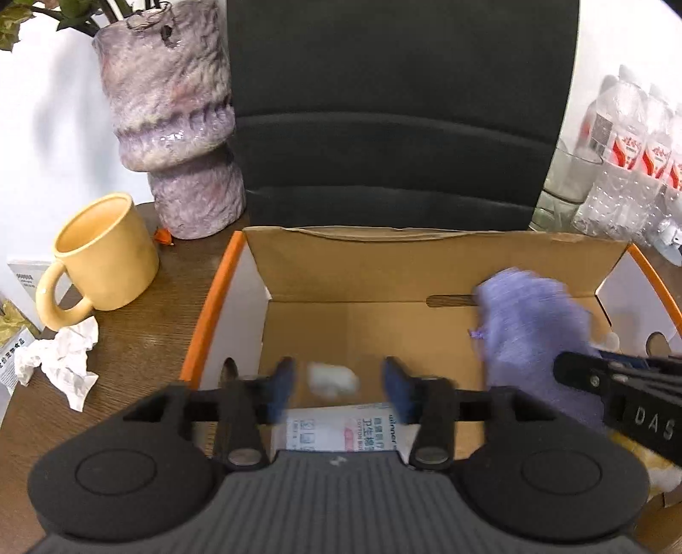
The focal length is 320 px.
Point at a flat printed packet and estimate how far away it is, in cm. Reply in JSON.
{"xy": [341, 426], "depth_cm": 13.8}
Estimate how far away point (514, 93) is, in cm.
17.3
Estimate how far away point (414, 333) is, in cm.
22.8
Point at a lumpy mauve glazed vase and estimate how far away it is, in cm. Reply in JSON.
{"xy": [171, 128], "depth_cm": 21.7}
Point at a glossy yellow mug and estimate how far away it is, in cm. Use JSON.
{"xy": [102, 256], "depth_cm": 21.3}
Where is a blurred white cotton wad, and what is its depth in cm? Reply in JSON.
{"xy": [333, 379], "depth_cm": 20.6}
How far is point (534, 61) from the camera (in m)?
0.150
